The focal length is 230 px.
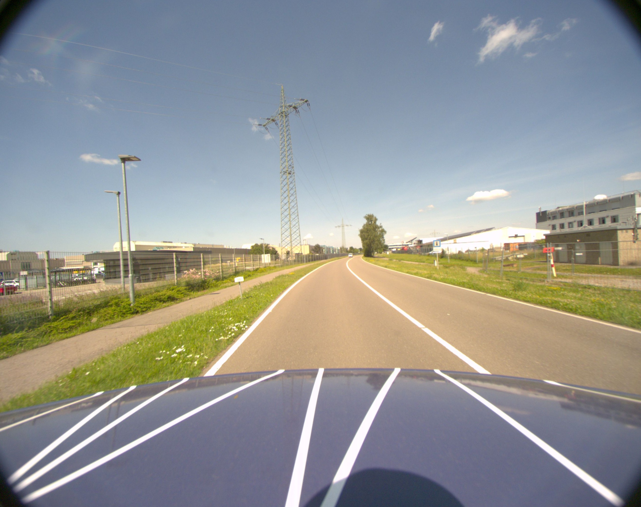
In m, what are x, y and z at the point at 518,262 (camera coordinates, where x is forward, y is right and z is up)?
(28.48, 24.85, -0.80)

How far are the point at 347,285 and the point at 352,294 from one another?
2.54 m

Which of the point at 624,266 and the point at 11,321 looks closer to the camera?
the point at 11,321

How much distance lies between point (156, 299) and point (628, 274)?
29.8 meters

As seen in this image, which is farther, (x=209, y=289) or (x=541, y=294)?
(x=209, y=289)

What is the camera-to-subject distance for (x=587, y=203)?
209ft

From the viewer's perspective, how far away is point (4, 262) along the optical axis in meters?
5.02

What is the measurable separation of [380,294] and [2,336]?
10.2 meters

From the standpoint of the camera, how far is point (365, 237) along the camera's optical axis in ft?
253

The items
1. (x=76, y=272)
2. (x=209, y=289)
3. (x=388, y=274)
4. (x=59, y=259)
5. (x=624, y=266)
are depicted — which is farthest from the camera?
(x=624, y=266)

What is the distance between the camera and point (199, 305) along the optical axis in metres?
8.93

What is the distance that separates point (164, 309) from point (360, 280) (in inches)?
391

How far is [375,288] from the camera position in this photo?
34.7 ft

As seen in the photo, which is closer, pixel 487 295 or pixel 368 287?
pixel 487 295

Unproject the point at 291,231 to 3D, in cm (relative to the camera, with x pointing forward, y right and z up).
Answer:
(6152, -836, 665)

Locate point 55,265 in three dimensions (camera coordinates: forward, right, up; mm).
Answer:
(5968, -7056, -253)

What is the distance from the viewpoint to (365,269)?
21873mm

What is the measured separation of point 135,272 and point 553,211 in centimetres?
10900

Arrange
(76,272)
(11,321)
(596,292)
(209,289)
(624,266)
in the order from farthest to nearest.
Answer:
1. (624,266)
2. (209,289)
3. (596,292)
4. (76,272)
5. (11,321)

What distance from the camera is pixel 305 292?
33.2 ft

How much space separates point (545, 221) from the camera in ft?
258

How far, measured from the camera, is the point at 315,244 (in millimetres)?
73778

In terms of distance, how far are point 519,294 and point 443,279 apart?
4.19 meters
